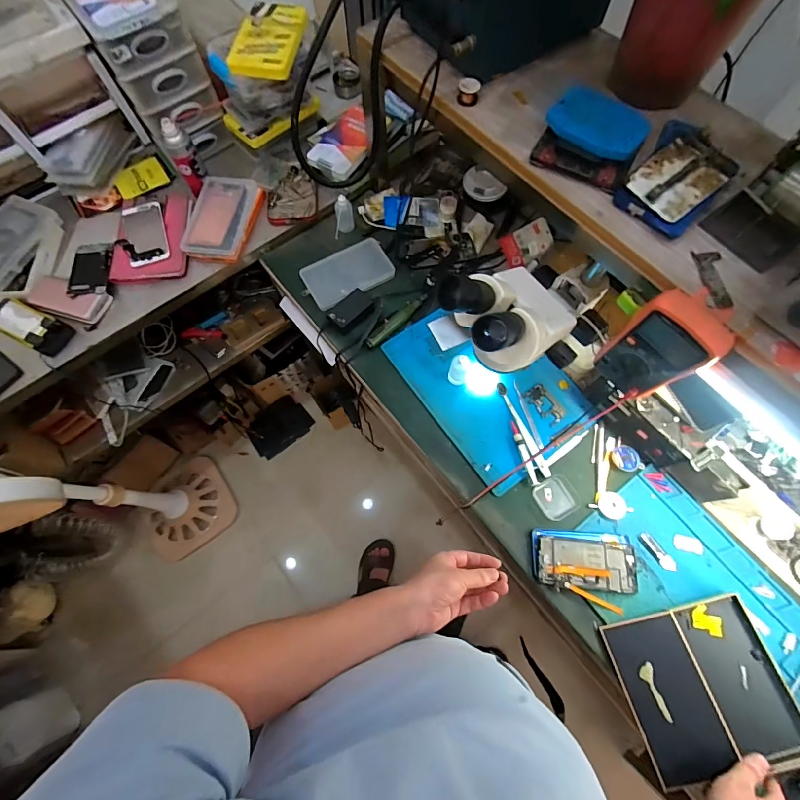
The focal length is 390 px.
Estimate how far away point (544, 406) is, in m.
0.710
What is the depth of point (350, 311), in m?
0.754
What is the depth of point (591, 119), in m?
0.487
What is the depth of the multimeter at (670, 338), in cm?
50.0
